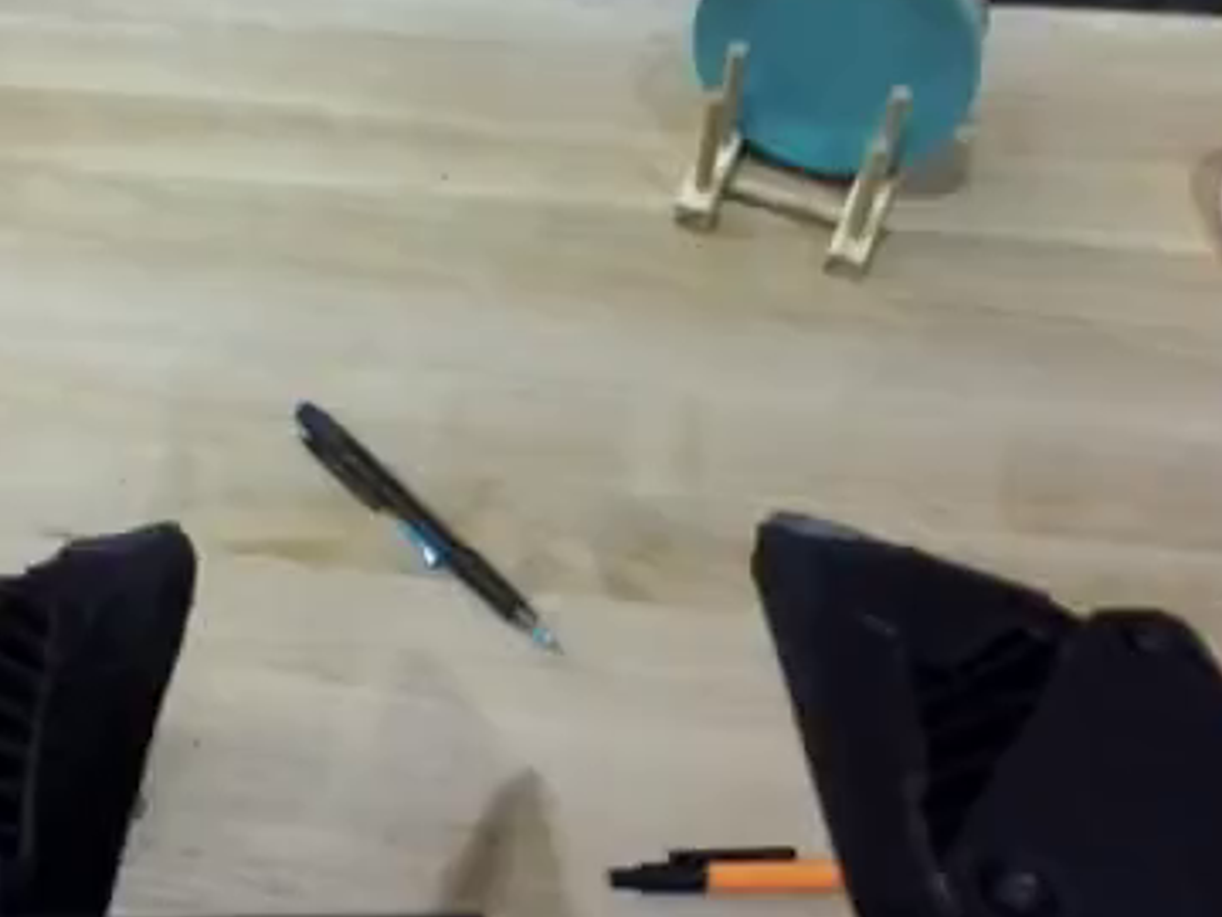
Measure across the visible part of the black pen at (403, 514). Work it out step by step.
Real size ≈ 14.1 cm
Opposite edges: (296, 414), (550, 650)
Size in the image = √((550 - 296)² + (650 - 414)²) = 347 px
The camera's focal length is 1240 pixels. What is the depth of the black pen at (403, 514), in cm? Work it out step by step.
Distance = focal length · real size / size in the image = 1240 · 14.1 / 347 = 50.4 cm
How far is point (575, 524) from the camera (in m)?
0.490
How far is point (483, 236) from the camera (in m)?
0.552
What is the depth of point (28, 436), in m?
0.528
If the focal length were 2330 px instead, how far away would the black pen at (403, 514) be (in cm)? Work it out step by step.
Distance = focal length · real size / size in the image = 2330 · 14.1 / 347 = 94.7 cm
